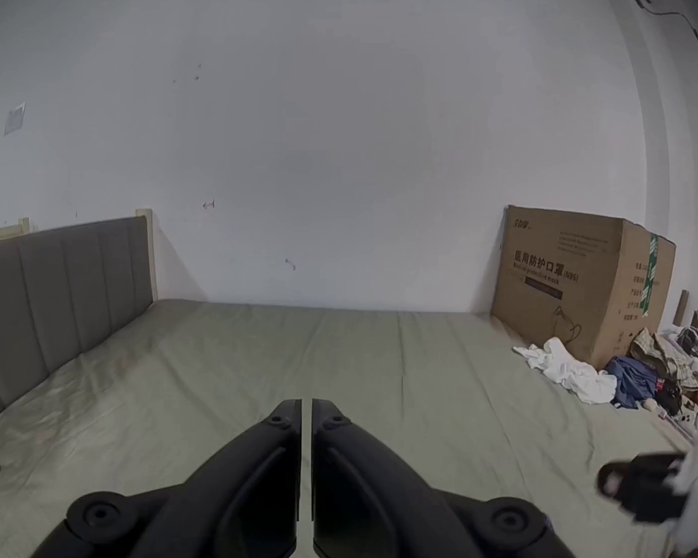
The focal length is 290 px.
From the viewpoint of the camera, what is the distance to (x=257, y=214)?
1048mm

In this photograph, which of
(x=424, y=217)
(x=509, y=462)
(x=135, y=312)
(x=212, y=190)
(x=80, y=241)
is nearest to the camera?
(x=509, y=462)

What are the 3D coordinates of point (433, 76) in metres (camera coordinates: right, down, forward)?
(0.379, -0.834, 0.981)

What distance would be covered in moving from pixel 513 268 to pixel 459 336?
43.2 cm

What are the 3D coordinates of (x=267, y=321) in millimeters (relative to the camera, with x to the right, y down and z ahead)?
(-278, 149, 953)

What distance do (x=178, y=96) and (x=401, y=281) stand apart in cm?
121.1

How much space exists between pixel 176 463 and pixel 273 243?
0.866m

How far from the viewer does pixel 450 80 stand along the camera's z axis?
0.991 m

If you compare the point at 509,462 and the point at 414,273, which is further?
the point at 414,273

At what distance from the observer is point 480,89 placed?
1010 mm

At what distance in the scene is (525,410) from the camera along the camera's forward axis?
562 millimetres

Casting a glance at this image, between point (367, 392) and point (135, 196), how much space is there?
45.77 inches

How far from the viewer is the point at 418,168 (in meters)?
1.078

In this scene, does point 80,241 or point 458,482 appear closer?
point 458,482

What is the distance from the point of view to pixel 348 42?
90.9 cm

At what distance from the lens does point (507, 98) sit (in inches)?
40.52

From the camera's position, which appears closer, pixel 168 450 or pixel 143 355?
pixel 168 450

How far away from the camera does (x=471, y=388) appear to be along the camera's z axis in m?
0.657

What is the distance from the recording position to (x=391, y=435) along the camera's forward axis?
48.7 centimetres

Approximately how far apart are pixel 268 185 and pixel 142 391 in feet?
2.722

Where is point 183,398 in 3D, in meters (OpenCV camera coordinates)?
(-0.339, 0.252, 0.496)

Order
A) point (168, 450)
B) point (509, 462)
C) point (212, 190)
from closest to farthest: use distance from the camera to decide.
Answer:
point (168, 450) < point (509, 462) < point (212, 190)

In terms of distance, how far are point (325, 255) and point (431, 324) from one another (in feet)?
1.598
